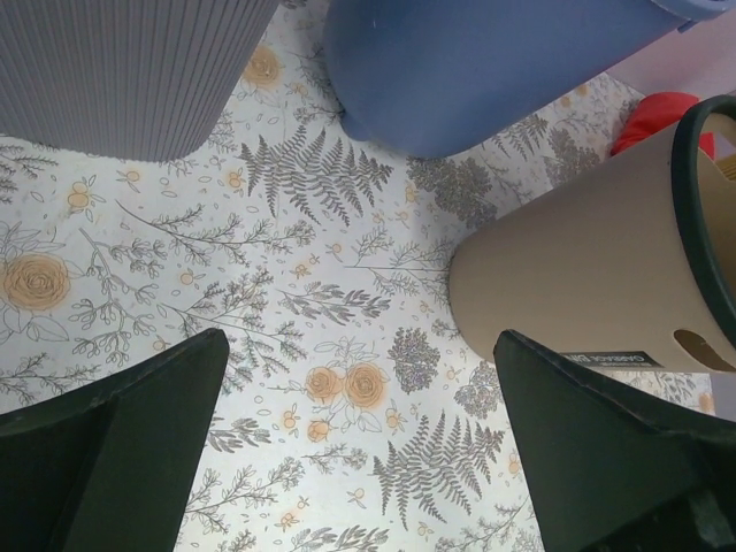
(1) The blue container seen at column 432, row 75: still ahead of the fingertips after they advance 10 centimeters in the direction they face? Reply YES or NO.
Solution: YES
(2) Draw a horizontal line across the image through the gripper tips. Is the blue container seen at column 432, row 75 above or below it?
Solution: above
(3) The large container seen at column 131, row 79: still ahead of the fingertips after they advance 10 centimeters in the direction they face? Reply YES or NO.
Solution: YES
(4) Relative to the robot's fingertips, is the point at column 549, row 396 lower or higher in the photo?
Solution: lower
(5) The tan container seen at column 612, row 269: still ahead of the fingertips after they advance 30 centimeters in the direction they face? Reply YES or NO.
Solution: NO
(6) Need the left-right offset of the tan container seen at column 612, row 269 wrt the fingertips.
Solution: 0.166 meters to the right
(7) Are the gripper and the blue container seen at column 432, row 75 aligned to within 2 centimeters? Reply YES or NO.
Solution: NO
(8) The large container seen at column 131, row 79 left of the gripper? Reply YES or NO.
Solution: YES
